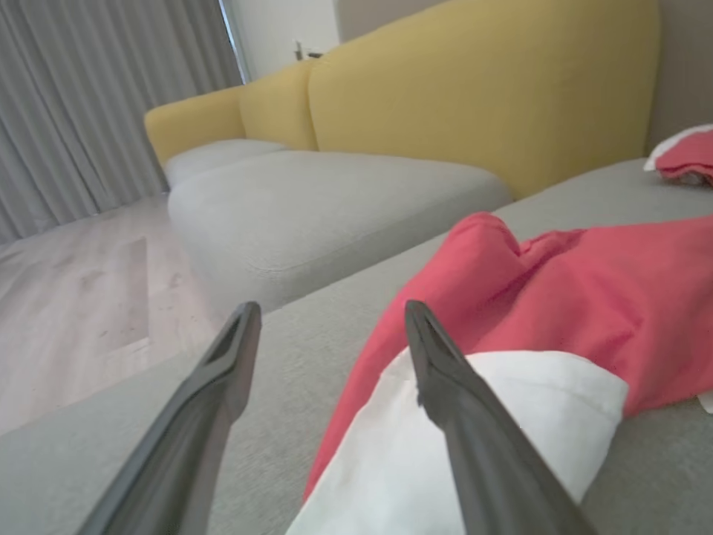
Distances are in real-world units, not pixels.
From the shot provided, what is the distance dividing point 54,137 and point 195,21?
147.6cm

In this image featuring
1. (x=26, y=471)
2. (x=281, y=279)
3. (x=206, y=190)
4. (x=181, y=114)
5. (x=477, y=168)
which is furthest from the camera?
(x=181, y=114)

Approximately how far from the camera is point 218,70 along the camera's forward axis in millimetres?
3128

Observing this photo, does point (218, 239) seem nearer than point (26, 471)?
No

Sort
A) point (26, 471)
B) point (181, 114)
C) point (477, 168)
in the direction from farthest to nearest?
point (181, 114) > point (477, 168) > point (26, 471)

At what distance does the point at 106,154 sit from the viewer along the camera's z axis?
2878 millimetres

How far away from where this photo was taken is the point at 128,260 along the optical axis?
1.726 m

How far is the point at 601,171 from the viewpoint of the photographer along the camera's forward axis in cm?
58.0

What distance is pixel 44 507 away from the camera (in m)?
0.192

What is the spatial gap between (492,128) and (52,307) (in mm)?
1706

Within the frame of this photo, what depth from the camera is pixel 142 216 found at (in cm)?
247.6

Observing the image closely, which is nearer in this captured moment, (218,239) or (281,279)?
(281,279)

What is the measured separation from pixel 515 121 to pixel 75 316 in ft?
5.078

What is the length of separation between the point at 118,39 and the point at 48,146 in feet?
3.293

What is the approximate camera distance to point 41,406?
0.847 m

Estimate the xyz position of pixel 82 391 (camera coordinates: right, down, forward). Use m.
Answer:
(-0.717, 0.325, 0.873)

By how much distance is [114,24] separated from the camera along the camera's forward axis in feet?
8.773

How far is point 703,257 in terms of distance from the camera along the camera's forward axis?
228mm

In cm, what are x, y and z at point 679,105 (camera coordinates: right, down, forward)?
(66.1, -33.3, 77.2)

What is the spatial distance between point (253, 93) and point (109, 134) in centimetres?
162.5

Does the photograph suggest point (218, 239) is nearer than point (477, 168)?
Yes

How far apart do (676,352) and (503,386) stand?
0.108 m

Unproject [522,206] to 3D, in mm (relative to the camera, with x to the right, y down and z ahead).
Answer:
(211, -77, 480)
